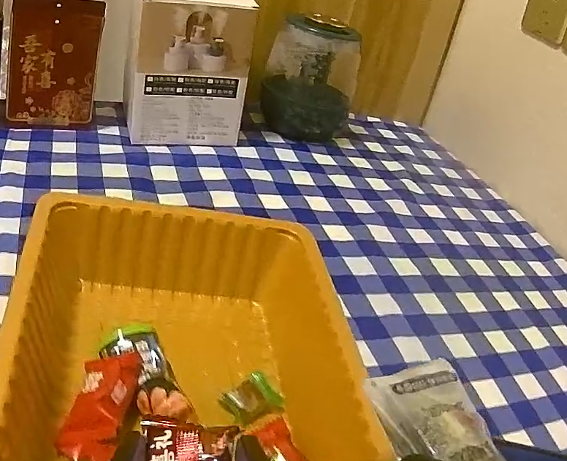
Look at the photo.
Prompt: Depth estimate for the orange plastic tray at pixel 62,305, please. I need it in cm. Format: JSON
Response: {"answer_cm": 36.5}

Prompt: Depth estimate for the white box at pixel 190,63, please. I need it in cm. Format: JSON
Response: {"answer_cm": 60.3}

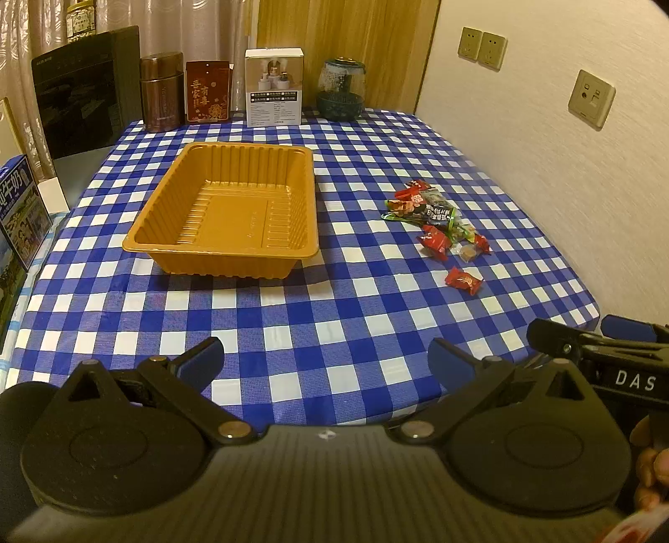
Prompt: Depth estimate for the brown canister at pixel 162,92, please. I need it in cm. Format: JSON
Response: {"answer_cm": 58.1}

Prompt: Depth estimate for the white box at pixel 274,87, please. I need it in cm. Format: JSON
Response: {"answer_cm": 63.5}

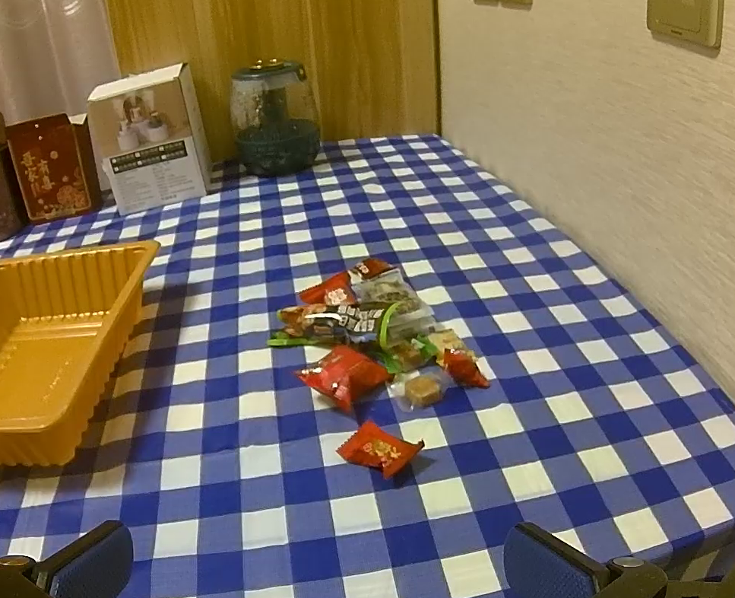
Prompt: Depth estimate for pixel 381,492, please. I need it in cm. Format: JSON
Response: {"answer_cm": 33.5}

Prompt: Depth estimate for the checked cloth at pixel 396,548, please. I need it in cm. Format: JSON
Response: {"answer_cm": 29.8}

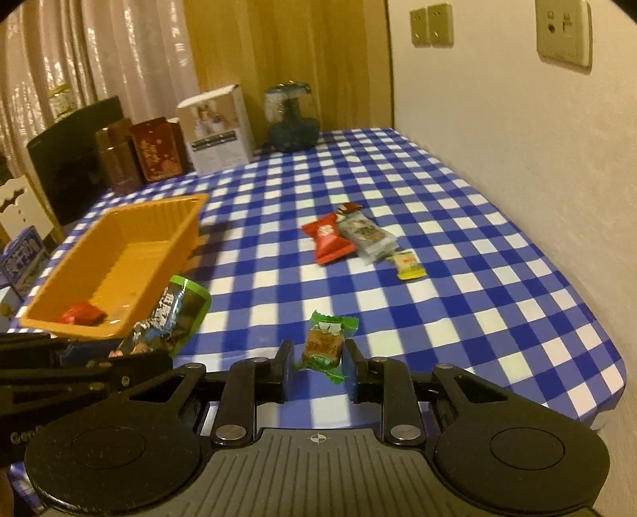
Prompt: Depth estimate for the red packet at pixel 329,237, please. I need it in cm. Format: JSON
Response: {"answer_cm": 34.4}

Prompt: Depth estimate for the yellow candy at pixel 408,265, please. I need it in cm. Format: JSON
Response: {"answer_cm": 31.4}

